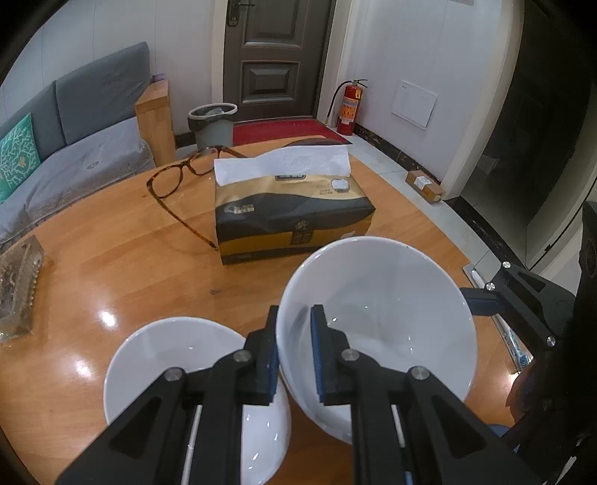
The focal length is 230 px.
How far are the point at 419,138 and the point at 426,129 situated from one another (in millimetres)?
91

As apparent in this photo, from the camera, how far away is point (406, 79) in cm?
107.5

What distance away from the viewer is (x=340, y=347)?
0.084 metres

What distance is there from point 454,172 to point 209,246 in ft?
4.761

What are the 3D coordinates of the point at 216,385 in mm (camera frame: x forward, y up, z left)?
(61, -43, 26)

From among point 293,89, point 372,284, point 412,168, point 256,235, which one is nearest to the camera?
point 372,284

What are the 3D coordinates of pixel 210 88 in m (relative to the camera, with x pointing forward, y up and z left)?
(1.112, 1.056, 0.562)

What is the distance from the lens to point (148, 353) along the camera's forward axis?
117 mm

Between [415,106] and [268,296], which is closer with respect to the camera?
[268,296]

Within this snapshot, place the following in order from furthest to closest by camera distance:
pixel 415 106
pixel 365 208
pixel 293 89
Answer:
pixel 293 89, pixel 415 106, pixel 365 208

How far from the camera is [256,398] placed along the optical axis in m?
0.065

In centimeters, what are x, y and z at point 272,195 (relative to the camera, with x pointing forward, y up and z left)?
(20.4, 5.2, 2.4)

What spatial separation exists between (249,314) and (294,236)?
83 mm

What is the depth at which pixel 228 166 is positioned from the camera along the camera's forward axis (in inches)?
8.58

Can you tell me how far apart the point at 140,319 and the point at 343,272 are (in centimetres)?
19.1

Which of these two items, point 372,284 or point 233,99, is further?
point 233,99

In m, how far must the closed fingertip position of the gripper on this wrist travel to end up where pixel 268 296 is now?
0.087

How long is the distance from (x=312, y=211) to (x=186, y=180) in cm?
23.0

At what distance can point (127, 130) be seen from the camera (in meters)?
0.713

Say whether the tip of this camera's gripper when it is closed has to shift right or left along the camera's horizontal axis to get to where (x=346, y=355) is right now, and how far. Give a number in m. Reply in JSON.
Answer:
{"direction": "right", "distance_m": 0.018}

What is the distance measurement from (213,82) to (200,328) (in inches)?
61.27

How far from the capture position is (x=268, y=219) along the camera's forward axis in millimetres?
195

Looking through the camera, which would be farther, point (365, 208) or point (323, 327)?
point (365, 208)

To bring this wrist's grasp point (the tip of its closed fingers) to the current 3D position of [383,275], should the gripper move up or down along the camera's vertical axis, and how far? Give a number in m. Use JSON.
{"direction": "up", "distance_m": 0.020}

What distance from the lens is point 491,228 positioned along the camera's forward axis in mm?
1155

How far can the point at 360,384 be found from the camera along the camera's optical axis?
0.204 ft

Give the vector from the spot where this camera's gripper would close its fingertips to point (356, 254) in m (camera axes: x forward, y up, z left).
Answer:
(0.006, 0.033, -0.036)
